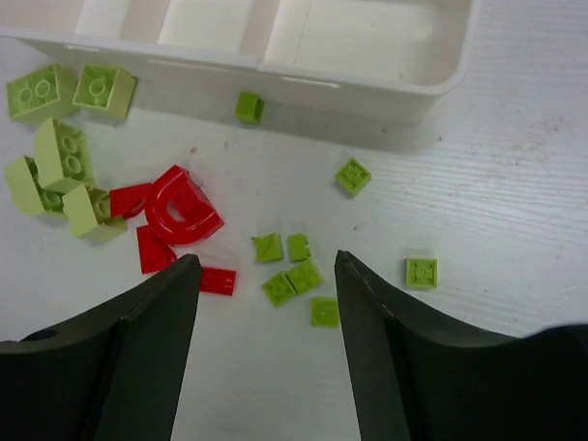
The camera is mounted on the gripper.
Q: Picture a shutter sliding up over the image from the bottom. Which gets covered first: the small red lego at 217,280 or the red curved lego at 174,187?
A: the small red lego
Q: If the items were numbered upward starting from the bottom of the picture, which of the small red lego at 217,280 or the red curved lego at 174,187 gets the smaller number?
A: the small red lego
